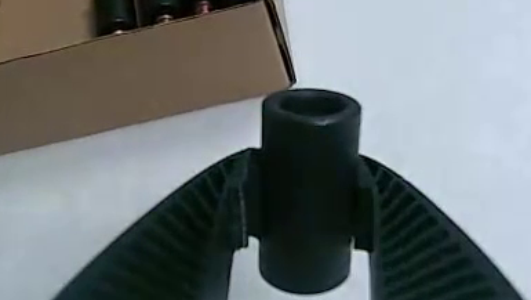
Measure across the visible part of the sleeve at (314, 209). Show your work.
True span ≈ 4.3 cm
Edge pixels: (312, 294), (317, 89)
Span in the image = √((317 − 312)² + (294 − 89)²) = 205 px
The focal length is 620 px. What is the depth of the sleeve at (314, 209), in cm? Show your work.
Distance = focal length × true span ÷ span in the image = 620 × 4.3 ÷ 205 = 13.0 cm
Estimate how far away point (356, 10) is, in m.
0.27
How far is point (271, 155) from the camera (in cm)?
12.6
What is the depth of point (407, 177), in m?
0.22
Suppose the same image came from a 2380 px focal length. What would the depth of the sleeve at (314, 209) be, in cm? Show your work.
Distance = focal length × true span ÷ span in the image = 2380 × 4.3 ÷ 205 = 49.9 cm
